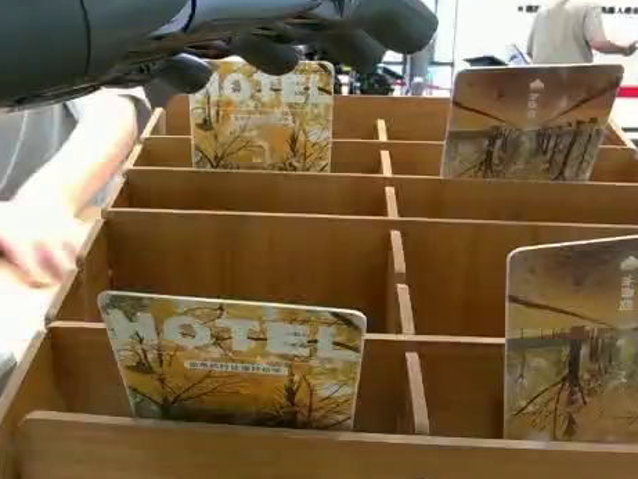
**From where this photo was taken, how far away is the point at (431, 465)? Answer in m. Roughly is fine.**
It's 0.11 m away.

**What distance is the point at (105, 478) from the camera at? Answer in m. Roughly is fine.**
It's 0.12 m away.

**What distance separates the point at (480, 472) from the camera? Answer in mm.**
I'd say 114 mm.

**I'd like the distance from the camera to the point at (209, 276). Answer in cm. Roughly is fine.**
Estimated at 17 cm.

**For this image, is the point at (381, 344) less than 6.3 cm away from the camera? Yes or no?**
No.

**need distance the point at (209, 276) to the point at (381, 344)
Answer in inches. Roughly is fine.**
2 in or so.

